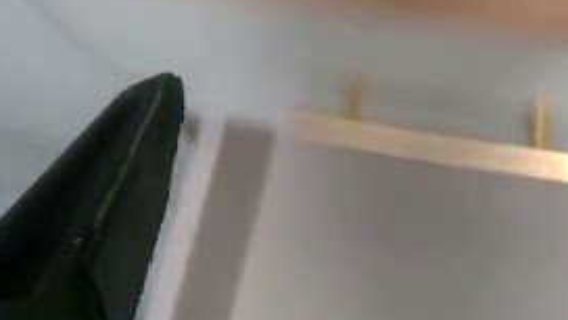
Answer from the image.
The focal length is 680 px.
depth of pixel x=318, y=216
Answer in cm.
61.4 centimeters
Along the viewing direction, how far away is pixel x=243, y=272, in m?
0.619 meters
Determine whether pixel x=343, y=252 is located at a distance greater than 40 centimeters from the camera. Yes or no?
Yes
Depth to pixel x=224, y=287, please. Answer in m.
0.593 meters
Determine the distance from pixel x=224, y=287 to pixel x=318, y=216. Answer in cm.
9.9 centimeters
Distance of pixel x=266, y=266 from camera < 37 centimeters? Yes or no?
No
